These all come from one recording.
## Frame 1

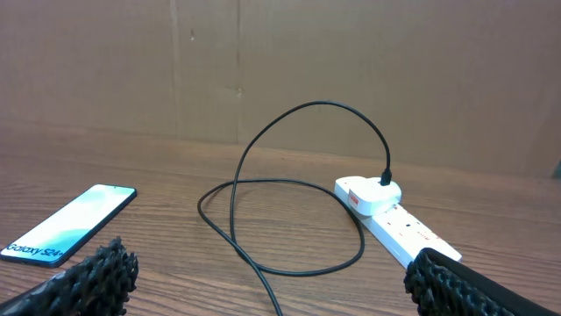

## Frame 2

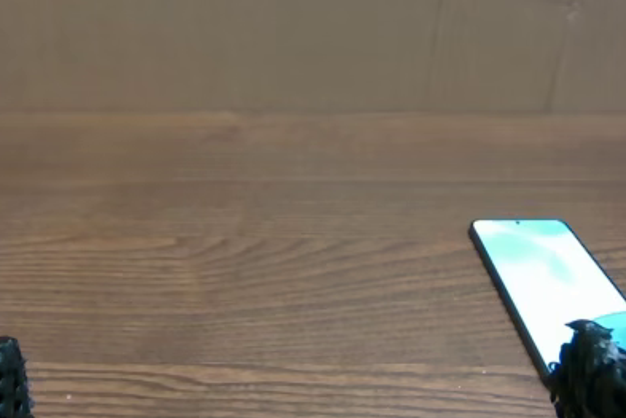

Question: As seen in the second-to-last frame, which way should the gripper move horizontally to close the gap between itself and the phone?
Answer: left

